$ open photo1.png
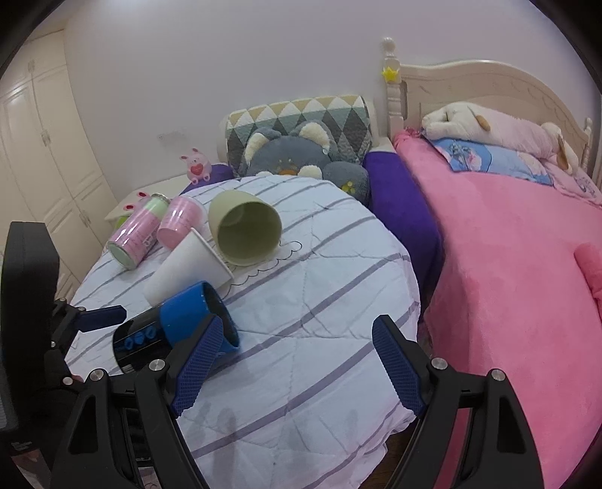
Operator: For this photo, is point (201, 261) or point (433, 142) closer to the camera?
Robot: Point (201, 261)
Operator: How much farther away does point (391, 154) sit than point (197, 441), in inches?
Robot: Around 25.9 inches
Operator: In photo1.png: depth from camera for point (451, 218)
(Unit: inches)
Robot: Around 19.1 inches
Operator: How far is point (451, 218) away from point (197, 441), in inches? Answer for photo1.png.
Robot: Around 25.1 inches
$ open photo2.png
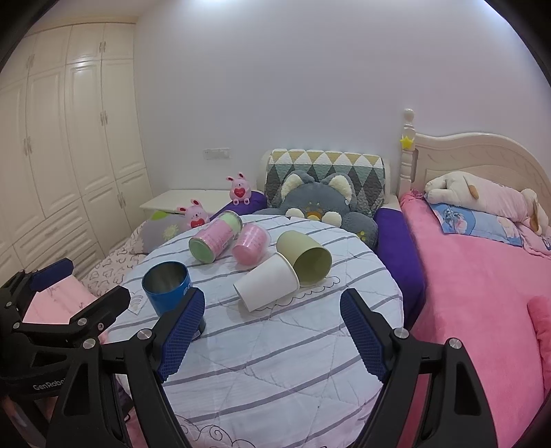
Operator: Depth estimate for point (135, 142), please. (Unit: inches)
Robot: Around 63.7 inches
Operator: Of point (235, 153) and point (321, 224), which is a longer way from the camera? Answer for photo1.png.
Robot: Point (235, 153)
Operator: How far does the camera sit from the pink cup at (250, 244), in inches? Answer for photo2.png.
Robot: Around 15.9 inches
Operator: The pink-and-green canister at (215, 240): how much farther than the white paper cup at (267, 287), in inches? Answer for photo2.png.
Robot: Around 4.9 inches
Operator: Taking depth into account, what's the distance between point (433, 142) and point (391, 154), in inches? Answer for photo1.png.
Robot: Around 8.5 inches
